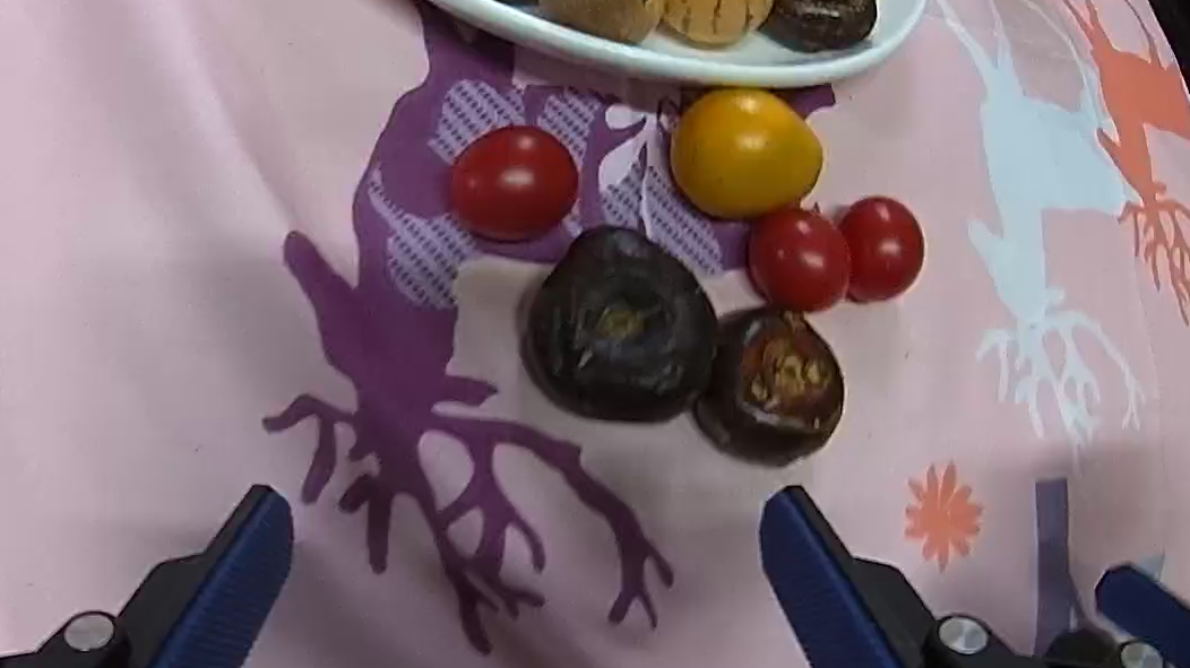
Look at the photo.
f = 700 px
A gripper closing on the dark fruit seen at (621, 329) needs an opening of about 5 cm.
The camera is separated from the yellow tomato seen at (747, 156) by 17 cm.
